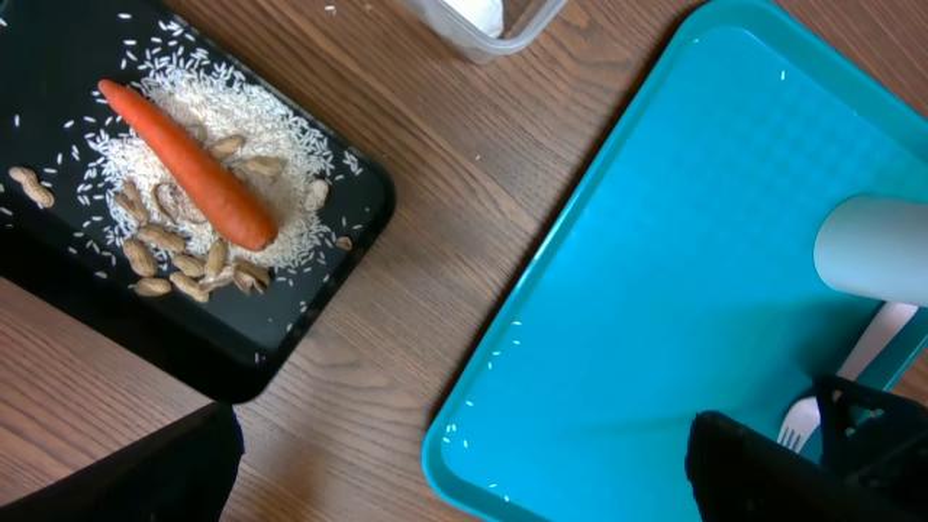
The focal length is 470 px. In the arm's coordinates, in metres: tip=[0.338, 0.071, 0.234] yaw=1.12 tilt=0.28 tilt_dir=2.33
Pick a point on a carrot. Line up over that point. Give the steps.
Carrot: pixel (226, 203)
Going straight down, the gripper lands at: (431, 243)
Gap right in the image ≈ -0.121 m
Gap up in the image ≈ 0.030 m
Image right, in the arm's axes = (cos(yaw), sin(yaw)) = (cos(1.12), sin(1.12)) = (0.436, 0.900)
Image up, in the arm's axes = (-sin(yaw), cos(yaw)) = (-0.900, 0.436)
Move = gap right × image right + gap up × image up = -0.121 × (0.436, 0.900) + 0.030 × (-0.900, 0.436) = (-0.080, -0.096) m
Goal = tip + move = (0.338, 0.071) + (-0.080, -0.096) = (0.258, -0.025) m
Distance to move = √((-0.080)² + (-0.096)²) = 0.125 m
Lined up already (within 0.02 m)? 0.125 ≥ 0.02, so no
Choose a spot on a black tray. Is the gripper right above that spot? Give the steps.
Black tray: pixel (221, 342)
Going straight down, the gripper lands at: (431, 243)
Gap right in the image ≈ -0.147 m
Gap up in the image ≈ -0.070 m
Image right, in the arm's axes = (cos(yaw), sin(yaw)) = (cos(1.12), sin(1.12)) = (0.436, 0.900)
Image up, in the arm's axes = (-sin(yaw), cos(yaw)) = (-0.900, 0.436)
Move = gap right × image right + gap up × image up = -0.147 × (0.436, 0.900) + (-0.070) × (-0.900, 0.436) = (-0.001, -0.163) m
Goal = tip + move = (0.338, 0.071) + (-0.001, -0.163) = (0.337, -0.092) m
Distance to move = √((-0.001)² + (-0.163)²) = 0.163 m
Lined up (within 0.02 m)? 0.163 ≥ 0.02, so no
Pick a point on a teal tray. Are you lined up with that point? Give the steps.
Teal tray: pixel (672, 318)
Going straight down, the gripper lands at: (431, 243)
Gap right in the image ≈ 0.180 m
Gap up in the image ≈ -0.056 m
Image right, in the arm's axes = (cos(yaw), sin(yaw)) = (cos(1.12), sin(1.12)) = (0.436, 0.900)
Image up, in the arm's axes = (-sin(yaw), cos(yaw)) = (-0.900, 0.436)
Move = gap right × image right + gap up × image up = 0.180 × (0.436, 0.900) + (-0.056) × (-0.900, 0.436) = (0.129, 0.138) m
Goal = tip + move = (0.338, 0.071) + (0.129, 0.138) = (0.467, 0.209) m
Distance to move = √(0.129² + 0.138²) = 0.189 m
Lined up (within 0.02 m)? 0.189 ≥ 0.02, so no
